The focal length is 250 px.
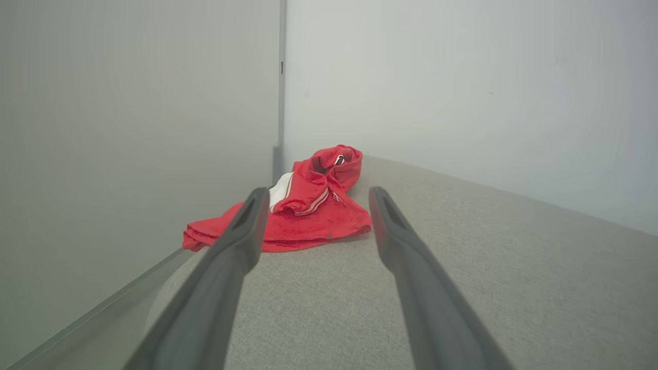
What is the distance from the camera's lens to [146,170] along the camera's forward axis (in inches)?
22.01

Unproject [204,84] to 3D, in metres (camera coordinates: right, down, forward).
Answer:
(-0.298, -0.230, 0.614)

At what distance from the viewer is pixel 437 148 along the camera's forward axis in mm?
689

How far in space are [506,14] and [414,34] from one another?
195mm

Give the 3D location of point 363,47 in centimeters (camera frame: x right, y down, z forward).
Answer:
(10.4, -36.1, 68.9)

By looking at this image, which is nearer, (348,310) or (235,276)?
(235,276)

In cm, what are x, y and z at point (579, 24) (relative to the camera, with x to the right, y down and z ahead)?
(50.6, -30.5, 46.4)

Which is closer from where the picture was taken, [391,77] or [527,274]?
[527,274]

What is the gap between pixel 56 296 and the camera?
467 millimetres

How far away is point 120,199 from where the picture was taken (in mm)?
530

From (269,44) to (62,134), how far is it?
545 millimetres

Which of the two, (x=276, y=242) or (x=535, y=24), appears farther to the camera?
(x=535, y=24)

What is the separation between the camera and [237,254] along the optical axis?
76 mm

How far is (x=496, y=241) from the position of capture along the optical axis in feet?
1.08

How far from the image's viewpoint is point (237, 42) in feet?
2.15

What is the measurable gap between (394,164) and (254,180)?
52.3 cm

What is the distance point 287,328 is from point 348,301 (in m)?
0.06

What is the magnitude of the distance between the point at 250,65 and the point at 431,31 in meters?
0.49

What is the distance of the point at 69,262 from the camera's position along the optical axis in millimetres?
474

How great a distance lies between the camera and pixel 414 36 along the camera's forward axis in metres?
0.62

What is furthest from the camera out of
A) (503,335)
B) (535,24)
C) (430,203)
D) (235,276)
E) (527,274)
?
(535,24)

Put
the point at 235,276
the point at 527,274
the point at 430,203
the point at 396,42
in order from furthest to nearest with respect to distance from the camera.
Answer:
the point at 396,42
the point at 430,203
the point at 527,274
the point at 235,276

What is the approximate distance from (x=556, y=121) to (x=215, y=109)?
818 mm
